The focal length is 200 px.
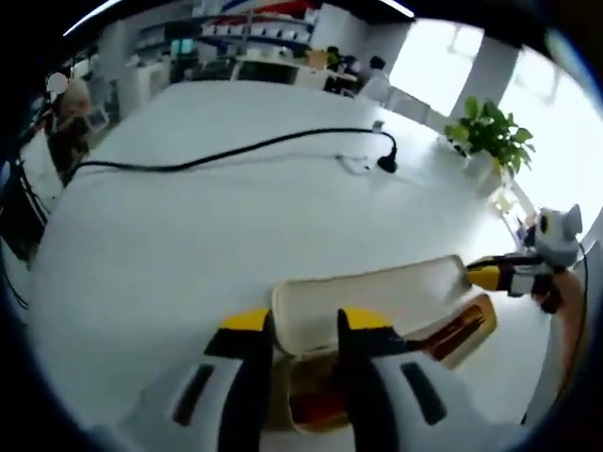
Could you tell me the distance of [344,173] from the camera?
0.841 ft

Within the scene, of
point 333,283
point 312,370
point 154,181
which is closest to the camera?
point 312,370

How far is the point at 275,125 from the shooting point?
311mm

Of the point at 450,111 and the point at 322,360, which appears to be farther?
the point at 450,111

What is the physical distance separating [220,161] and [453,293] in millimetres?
313

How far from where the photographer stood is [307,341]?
112mm

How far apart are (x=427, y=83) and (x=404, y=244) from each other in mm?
3535

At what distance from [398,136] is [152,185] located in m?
0.583

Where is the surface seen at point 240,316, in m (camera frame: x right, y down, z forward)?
(-0.036, 0.050, 0.093)

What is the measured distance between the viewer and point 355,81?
209.8 cm

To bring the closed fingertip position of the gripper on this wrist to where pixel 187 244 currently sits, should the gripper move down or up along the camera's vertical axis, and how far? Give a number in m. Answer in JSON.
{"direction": "up", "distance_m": 0.034}

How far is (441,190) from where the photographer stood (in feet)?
1.084

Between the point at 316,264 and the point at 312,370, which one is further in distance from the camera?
the point at 316,264

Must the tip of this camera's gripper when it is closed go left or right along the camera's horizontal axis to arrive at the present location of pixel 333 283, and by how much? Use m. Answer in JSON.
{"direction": "right", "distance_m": 0.023}

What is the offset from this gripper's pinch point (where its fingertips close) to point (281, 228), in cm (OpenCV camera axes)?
(-2.0, -4.6, 4.5)

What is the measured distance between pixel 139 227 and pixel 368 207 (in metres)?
0.240

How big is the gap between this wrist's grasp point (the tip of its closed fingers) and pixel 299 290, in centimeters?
1.2

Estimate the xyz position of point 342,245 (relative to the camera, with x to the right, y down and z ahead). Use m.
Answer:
(0.032, 0.020, 0.174)

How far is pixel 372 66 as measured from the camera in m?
1.882

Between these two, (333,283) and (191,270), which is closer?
(191,270)

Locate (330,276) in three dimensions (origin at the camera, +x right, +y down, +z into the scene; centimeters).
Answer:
(1.8, 4.0, 14.4)

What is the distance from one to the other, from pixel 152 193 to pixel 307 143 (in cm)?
22.9

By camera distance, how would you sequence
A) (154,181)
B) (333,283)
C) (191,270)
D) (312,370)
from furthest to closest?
1. (154,181)
2. (333,283)
3. (191,270)
4. (312,370)

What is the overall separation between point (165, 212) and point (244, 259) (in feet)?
0.297

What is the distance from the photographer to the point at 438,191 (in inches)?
12.64

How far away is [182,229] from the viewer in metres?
0.142

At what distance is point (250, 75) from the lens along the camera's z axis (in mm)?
2852
